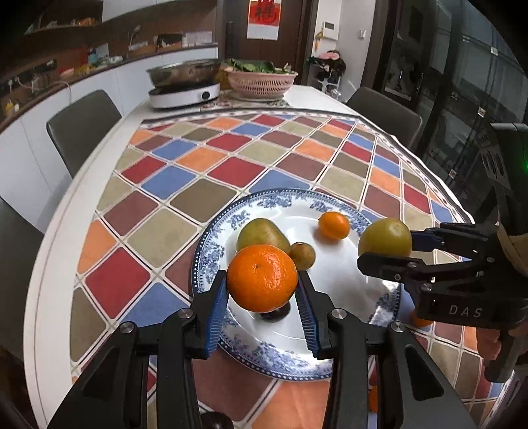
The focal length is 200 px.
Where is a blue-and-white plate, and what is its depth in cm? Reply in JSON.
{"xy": [210, 250], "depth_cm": 19.6}
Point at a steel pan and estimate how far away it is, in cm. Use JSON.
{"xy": [183, 82], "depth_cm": 46.4}
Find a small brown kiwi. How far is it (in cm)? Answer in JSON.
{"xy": [304, 253], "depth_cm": 18.6}
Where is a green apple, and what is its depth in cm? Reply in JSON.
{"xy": [260, 232], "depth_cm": 17.2}
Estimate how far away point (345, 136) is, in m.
0.449
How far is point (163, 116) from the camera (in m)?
0.475
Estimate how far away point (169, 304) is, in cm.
16.6
